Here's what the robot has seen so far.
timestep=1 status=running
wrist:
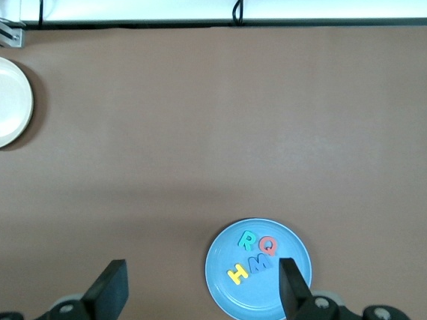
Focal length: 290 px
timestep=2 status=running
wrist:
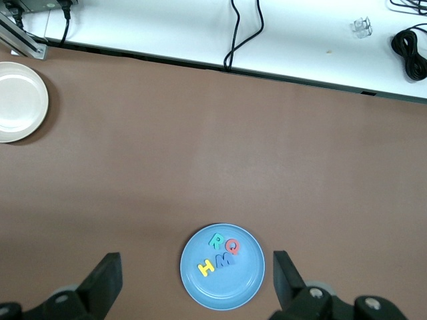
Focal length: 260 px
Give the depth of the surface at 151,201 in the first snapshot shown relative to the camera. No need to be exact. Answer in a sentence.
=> The surface at 151,201 in the first snapshot shown appears at a camera distance of 59 centimeters.
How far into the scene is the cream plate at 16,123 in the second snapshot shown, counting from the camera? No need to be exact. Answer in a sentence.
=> The depth of the cream plate at 16,123 in the second snapshot shown is 63 centimeters.
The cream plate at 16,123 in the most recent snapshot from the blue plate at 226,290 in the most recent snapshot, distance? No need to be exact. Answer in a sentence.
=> The blue plate at 226,290 in the most recent snapshot lies at a distance from the cream plate at 16,123 in the most recent snapshot of about 65 centimeters.
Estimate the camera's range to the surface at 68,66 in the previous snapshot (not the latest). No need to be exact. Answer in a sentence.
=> The camera is separated from the surface at 68,66 in the previous snapshot (not the latest) by 62 centimeters.
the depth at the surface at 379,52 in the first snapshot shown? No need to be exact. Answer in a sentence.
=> The range from the camera to the surface at 379,52 in the first snapshot shown is 55 centimeters.
